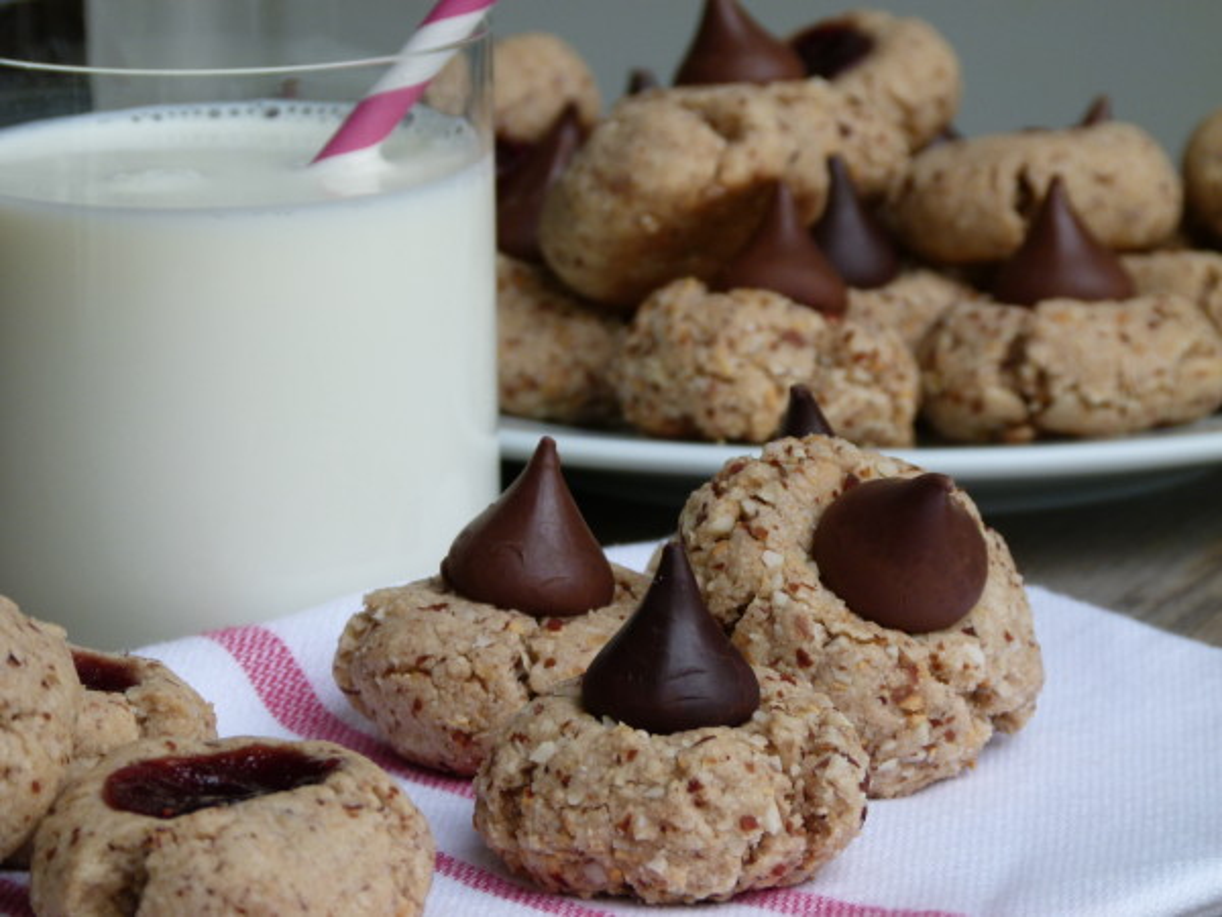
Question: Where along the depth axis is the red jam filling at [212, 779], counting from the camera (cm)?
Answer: 38.5cm

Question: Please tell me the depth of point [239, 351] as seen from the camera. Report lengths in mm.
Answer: 480mm

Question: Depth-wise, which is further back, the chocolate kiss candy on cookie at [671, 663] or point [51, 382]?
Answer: point [51, 382]

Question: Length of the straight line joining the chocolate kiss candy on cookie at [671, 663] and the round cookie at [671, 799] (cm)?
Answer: 1.8cm

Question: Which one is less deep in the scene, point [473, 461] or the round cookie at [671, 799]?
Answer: the round cookie at [671, 799]

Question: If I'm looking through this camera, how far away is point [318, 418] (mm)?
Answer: 490mm

